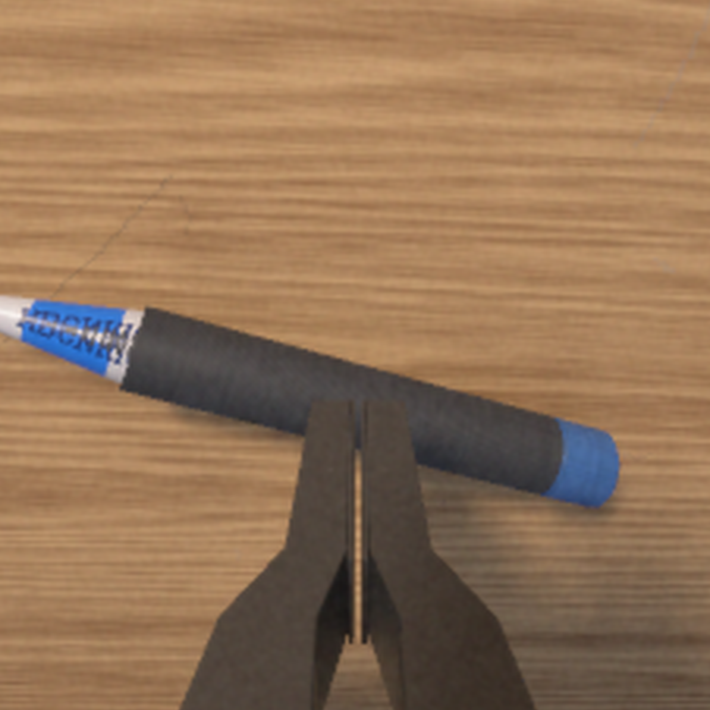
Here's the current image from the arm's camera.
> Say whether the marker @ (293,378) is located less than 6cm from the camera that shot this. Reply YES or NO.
NO.
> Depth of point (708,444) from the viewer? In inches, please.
Depth: 6.5in.
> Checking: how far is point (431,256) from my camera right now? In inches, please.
That's 5.2in.
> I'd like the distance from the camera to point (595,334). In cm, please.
Estimated at 14.5cm.
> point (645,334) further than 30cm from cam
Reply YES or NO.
NO.
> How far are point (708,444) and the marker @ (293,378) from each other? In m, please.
Around 0.090m.
